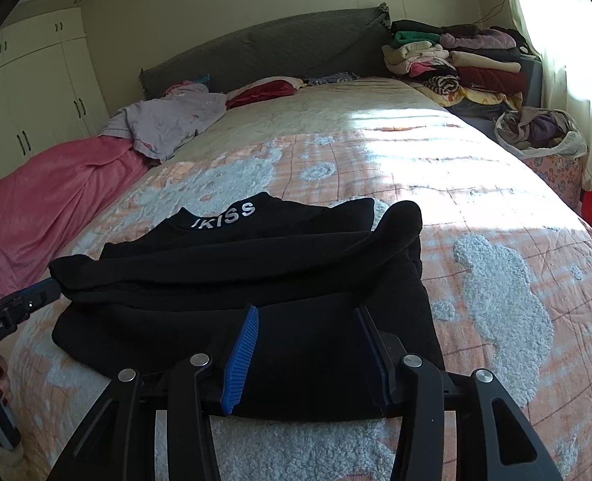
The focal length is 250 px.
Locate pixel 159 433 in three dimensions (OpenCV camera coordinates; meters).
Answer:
(-0.104, 0.143, 0.127)

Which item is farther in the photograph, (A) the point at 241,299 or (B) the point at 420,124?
(B) the point at 420,124

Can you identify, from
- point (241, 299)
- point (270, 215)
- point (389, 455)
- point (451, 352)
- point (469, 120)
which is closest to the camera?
point (389, 455)

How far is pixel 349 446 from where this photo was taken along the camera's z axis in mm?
114

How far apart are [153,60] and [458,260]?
2.702 meters

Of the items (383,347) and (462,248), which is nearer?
(383,347)

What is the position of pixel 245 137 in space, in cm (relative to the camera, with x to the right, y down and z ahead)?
(-15.2, -30.8, 70.4)

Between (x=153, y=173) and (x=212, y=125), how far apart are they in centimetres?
50.1

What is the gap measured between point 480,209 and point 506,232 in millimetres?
50

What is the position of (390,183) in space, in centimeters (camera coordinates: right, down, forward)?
(13.2, -8.1, 33.1)

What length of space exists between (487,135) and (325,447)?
1.577 metres

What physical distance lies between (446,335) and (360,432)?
0.300ft

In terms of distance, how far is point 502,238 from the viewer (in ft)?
0.679

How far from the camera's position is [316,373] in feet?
0.445

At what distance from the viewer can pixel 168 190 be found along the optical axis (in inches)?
20.15

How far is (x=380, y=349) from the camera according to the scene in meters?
0.081

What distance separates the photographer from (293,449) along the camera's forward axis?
4.71 inches

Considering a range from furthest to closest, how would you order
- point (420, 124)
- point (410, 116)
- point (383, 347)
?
point (410, 116) → point (420, 124) → point (383, 347)

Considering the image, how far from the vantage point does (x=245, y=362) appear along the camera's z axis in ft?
0.292

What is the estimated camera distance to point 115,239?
393 millimetres

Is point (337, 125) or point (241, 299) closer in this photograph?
point (241, 299)

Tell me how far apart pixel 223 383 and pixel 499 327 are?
19.4cm

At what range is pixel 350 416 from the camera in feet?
0.398
